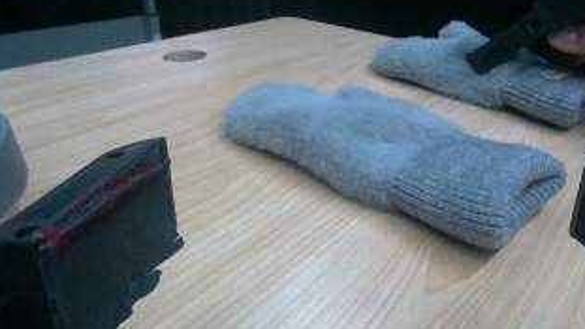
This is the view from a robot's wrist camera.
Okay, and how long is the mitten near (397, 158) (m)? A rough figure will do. 0.21 m
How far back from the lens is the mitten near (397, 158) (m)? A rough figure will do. 0.23 m
